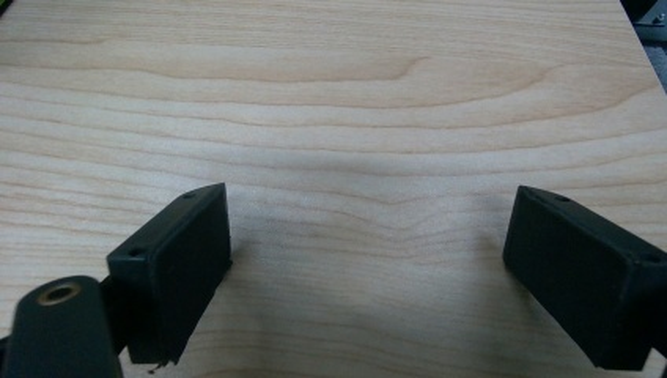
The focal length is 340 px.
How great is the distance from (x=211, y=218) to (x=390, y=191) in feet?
0.190

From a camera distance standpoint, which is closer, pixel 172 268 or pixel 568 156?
pixel 172 268

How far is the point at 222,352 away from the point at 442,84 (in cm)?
11.9

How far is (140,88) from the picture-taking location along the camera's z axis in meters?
0.132

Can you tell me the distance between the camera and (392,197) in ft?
0.364

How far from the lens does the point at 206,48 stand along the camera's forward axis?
142 millimetres

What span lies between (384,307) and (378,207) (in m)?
0.031

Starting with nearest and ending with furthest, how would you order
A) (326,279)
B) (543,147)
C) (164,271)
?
1. (164,271)
2. (326,279)
3. (543,147)

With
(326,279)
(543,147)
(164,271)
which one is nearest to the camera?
(164,271)

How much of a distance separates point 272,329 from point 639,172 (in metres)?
0.131

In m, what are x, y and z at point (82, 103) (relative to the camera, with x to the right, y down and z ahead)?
(-0.095, -0.033, 0.129)

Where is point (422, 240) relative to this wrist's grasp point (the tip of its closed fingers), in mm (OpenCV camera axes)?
(19, 9, -8)

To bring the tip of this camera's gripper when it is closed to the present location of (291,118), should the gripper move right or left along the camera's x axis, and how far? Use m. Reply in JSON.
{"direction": "left", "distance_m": 0.024}

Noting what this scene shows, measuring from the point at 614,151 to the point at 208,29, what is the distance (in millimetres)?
166

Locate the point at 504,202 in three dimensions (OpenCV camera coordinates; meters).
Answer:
(0.055, 0.004, 0.110)

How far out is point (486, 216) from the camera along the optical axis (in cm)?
10.8

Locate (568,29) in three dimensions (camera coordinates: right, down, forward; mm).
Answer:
(102, -69, 147)

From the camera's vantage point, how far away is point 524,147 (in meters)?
0.120

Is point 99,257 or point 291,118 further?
point 291,118

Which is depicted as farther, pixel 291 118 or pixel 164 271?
pixel 291 118

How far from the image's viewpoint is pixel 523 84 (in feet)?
0.435

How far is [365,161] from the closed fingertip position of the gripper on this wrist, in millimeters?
17

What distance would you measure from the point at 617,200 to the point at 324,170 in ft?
0.316

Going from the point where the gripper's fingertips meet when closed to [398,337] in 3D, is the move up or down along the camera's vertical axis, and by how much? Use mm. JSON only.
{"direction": "down", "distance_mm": 34}

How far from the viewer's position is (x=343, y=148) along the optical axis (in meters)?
0.120

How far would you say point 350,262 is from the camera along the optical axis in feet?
0.333

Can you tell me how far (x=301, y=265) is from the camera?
0.332ft
